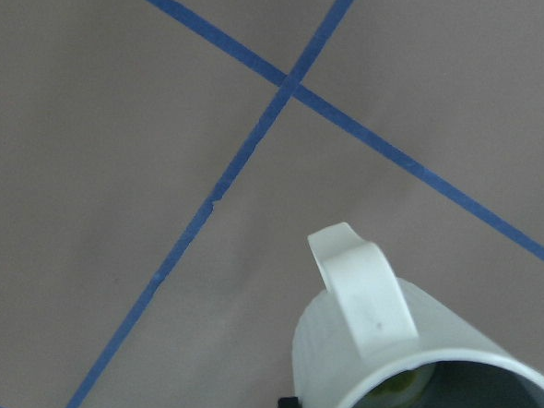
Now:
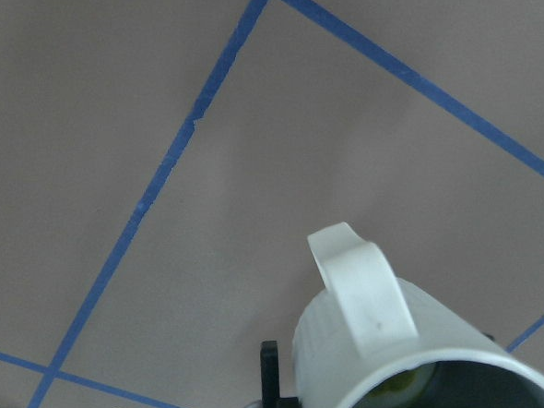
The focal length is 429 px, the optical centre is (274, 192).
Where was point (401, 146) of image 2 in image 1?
[405, 228]
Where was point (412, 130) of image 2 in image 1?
[416, 214]
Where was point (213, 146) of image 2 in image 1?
[229, 224]
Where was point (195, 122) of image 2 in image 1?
[214, 203]
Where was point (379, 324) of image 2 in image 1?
moved
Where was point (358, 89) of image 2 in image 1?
[366, 177]
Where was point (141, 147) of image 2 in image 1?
[162, 224]
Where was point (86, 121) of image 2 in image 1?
[112, 200]
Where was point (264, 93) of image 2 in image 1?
[279, 179]
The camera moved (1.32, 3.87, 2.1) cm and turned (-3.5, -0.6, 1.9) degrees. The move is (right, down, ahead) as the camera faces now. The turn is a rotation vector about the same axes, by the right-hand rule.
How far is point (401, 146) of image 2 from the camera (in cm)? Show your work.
Same point in image 1: (405, 228)
Lens distortion: small
Without the rotation = (405, 228) rotated by (3.5, 0.6, -1.9) degrees = (410, 197)
Parallax in y = 197 - 146 = 51 px
Pixels from centre = 197 - 192 = 5 px
Depth = (focal length * move down - pixels from centre * move ahead) / parallax = (429 * 3.87 - 5 * 2.1) / 51 = (1660.23 - 10.5) / 51 = 1649.73 / 51 = 32.3 cm
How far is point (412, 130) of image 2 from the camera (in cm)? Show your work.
Same point in image 1: (416, 214)
Lens distortion: small
Without the rotation = (416, 214) rotated by (3.5, 0.6, -1.9) degrees = (421, 183)
Parallax in y = 183 - 130 = 53 px
Pixels from centre = 183 - 192 = -9 px
Depth = (focal length * move down - pixels from centre * move ahead) / parallax = (429 * 3.87 - (-9) * 2.1) / 53 = (1660.23 - (-18.9)) / 53 = 1679.13 / 53 = 31.7 cm
